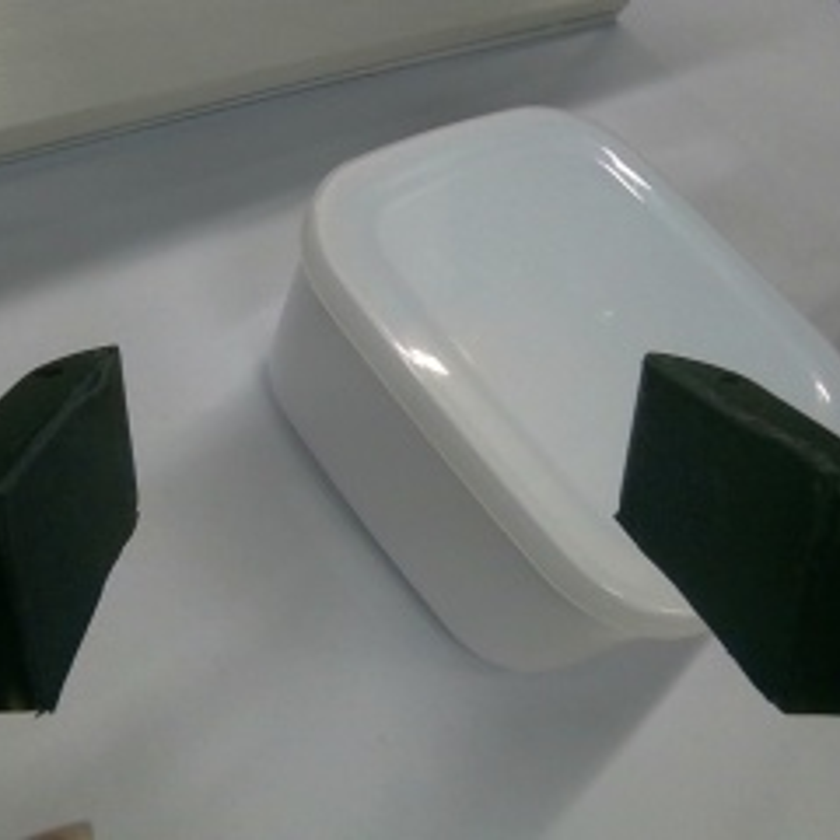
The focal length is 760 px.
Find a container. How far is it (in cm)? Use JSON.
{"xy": [512, 260], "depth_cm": 17.5}
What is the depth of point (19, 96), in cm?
22.1
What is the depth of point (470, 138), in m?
0.19
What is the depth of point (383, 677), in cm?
18.2
